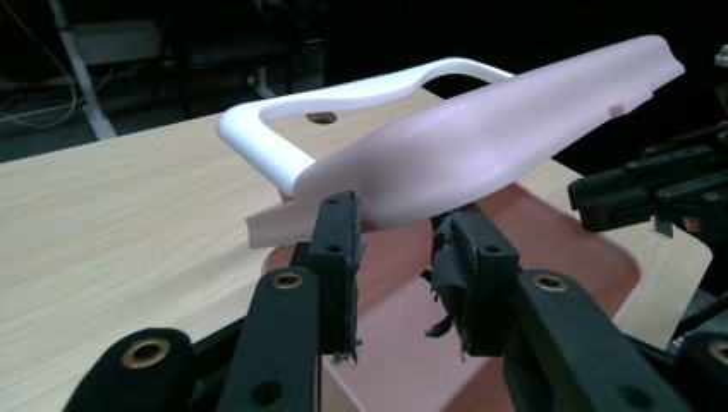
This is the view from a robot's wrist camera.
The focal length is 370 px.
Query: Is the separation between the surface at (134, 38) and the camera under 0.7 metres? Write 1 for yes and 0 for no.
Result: 0
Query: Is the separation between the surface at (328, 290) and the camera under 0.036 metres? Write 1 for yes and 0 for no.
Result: 0
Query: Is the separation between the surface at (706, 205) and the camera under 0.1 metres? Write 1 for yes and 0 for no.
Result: 0
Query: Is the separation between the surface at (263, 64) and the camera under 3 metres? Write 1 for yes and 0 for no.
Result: 1
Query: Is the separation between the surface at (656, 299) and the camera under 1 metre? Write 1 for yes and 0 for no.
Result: 1
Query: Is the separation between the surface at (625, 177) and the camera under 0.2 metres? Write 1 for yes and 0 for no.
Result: 0
